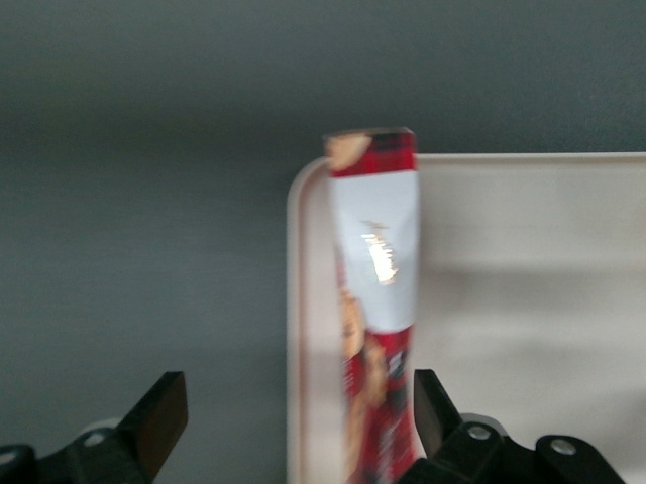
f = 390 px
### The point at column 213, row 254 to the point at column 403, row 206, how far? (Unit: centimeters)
About 16.0 centimeters.

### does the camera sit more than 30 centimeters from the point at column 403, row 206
no

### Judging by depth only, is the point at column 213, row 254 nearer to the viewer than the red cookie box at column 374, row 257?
no

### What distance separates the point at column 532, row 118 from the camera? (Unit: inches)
10.3 inches from the camera.

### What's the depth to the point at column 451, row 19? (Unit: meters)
0.262 meters or so.

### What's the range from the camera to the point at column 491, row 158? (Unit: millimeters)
Close to 261 millimeters.

